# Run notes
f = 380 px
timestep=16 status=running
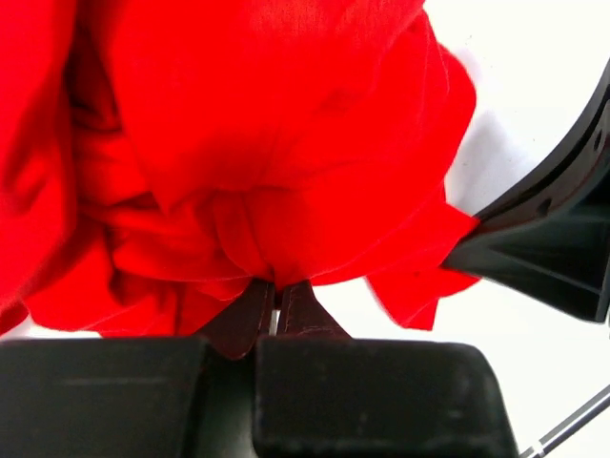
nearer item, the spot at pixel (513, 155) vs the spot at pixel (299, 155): The spot at pixel (299, 155).
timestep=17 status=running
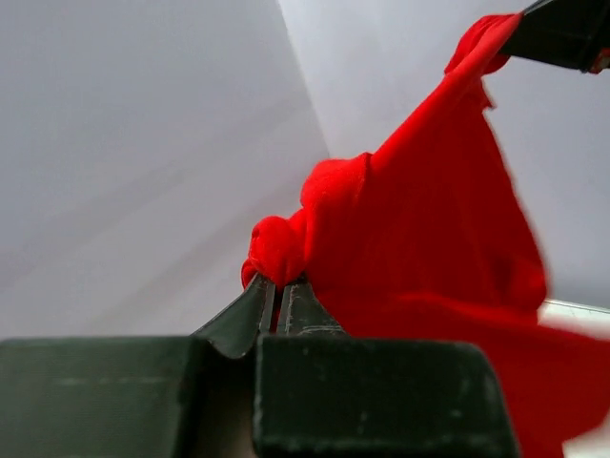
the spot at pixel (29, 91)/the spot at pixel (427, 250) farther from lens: The spot at pixel (29, 91).
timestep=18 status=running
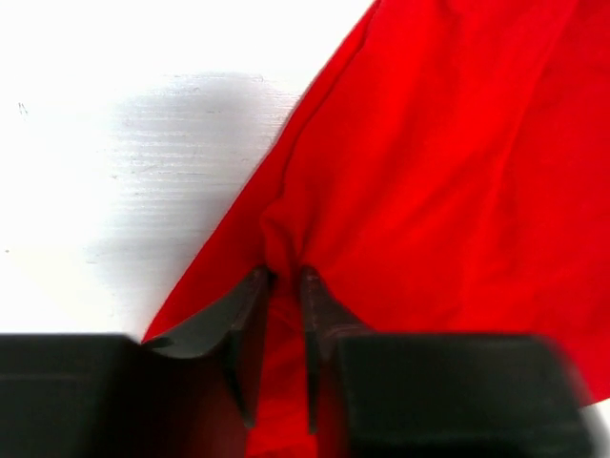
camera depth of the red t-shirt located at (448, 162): 14.1 cm.
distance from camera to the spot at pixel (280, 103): 12.9 cm.
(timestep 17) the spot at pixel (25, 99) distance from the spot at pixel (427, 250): 67.5 cm.
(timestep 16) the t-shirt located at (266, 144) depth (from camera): 12.4 cm.
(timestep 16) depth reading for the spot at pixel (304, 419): 3.1 cm.
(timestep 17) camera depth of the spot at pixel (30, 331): 60.6 cm.
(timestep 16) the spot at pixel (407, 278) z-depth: 21.1 cm.
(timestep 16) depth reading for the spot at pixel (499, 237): 17.1 cm.
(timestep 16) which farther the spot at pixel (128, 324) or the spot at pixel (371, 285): The spot at pixel (371, 285).
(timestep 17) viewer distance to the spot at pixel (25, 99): 59.0 cm.
